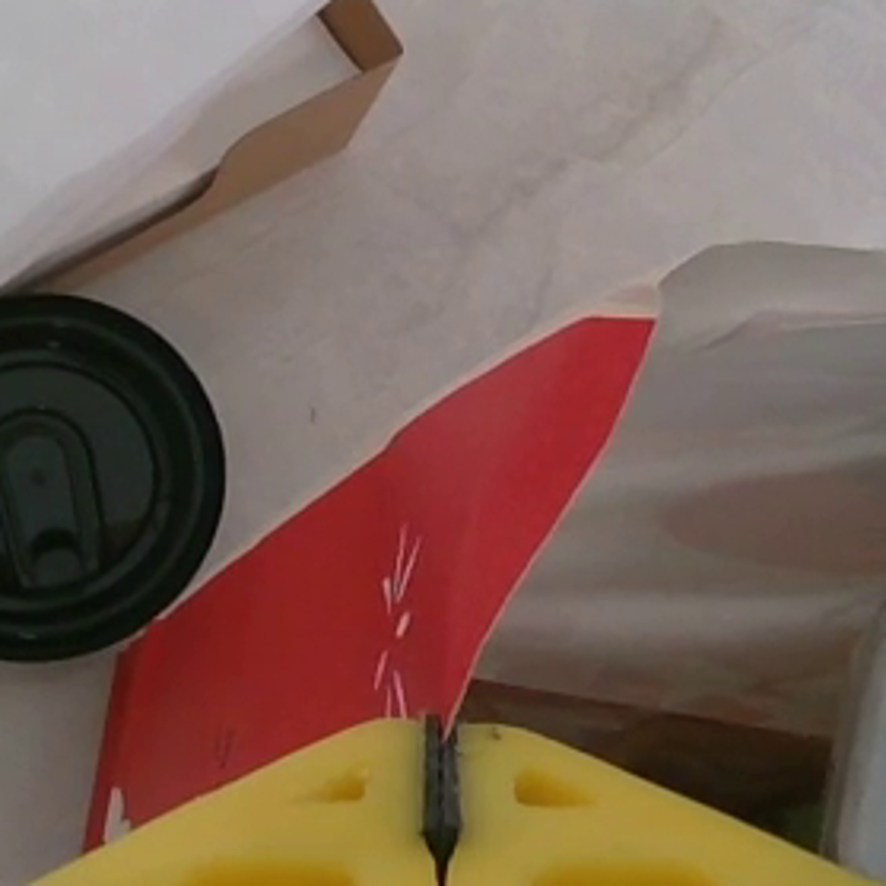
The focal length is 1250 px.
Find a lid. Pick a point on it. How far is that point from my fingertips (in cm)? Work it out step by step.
Where the fingertips would meet: at (446, 797), depth: about 9.3 cm
Lid: at (33, 449), depth: about 32.1 cm
Ahead = object depth - fingertip depth = 32.1 - 9.3 = 22.8 cm
Right of the fingertips: about -10.4 cm
Down from the fingertips: about -0.3 cm
Distance = sqrt(ahead^2 + right^2 + down^2) = sqrt(22.8^2 + (-10.4)^2 + (-0.3)^2) = 25.1 cm
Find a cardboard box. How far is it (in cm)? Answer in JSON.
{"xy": [287, 147], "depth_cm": 36.8}
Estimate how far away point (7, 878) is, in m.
0.30
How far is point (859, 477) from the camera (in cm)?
18.2
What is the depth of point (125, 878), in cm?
6.9
